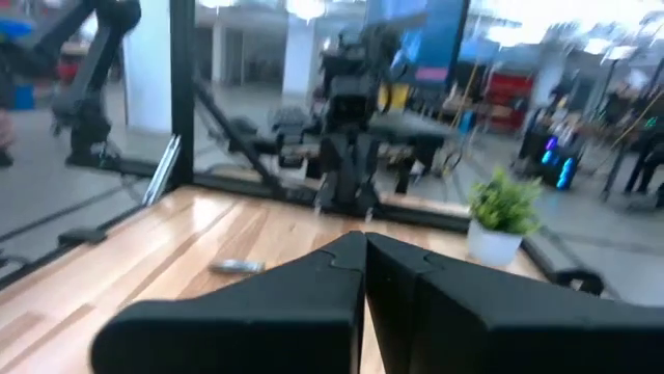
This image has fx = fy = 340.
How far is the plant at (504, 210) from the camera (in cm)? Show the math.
Actual size: about 8.4 cm
Edges: (501, 230), (510, 179)
Size in pixels = sqrt((510 - 501)^2 + (230 - 179)^2) = 52 px
Depth = focal length * actual size / size in pixels = 340 * 8.4 / 52 = 54.9 cm
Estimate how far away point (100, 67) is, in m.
0.728
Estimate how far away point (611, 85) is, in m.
3.829
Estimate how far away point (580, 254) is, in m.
2.520
